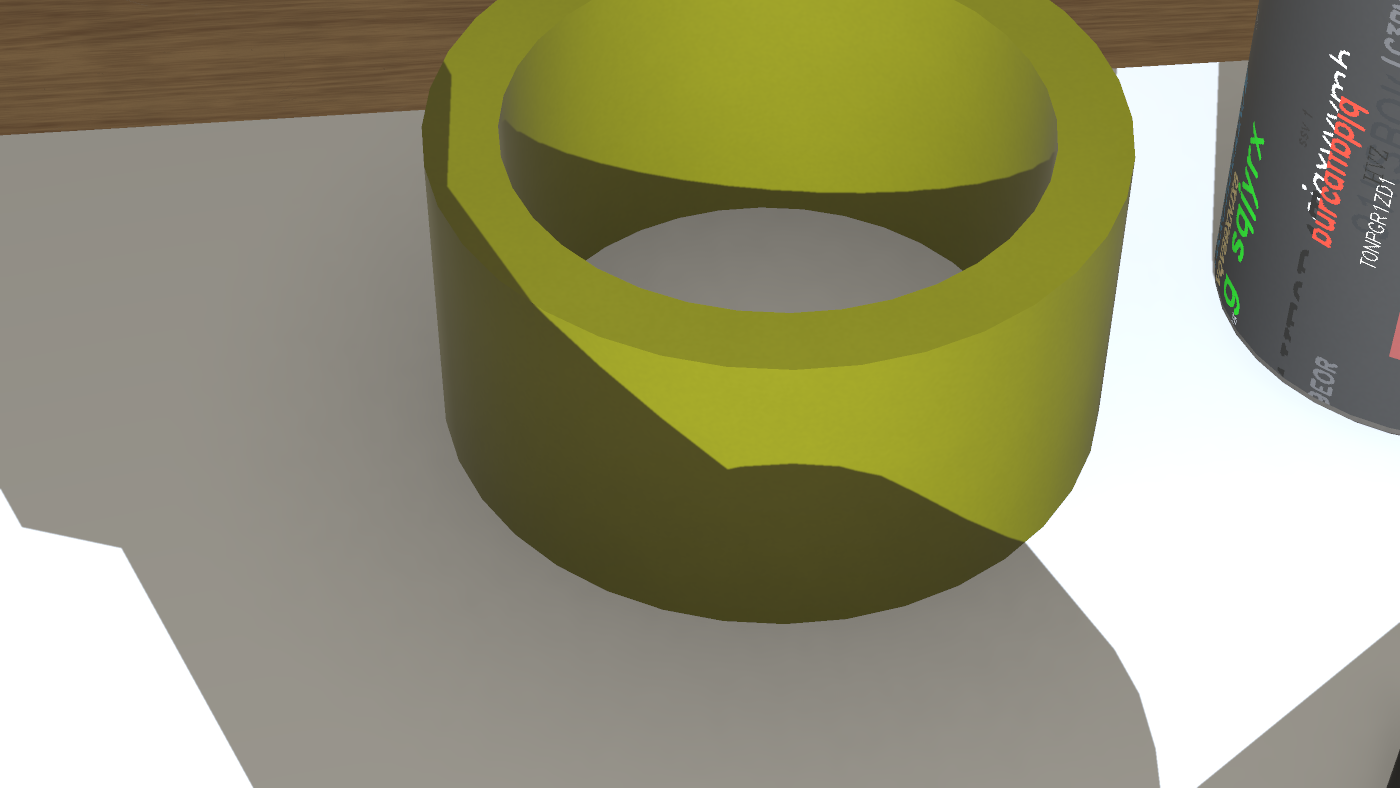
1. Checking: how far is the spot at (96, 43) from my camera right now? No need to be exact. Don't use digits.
One hundred fifty-six centimetres
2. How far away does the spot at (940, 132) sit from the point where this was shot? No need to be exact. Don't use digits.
Forty-two centimetres
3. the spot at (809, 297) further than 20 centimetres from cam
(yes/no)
Yes
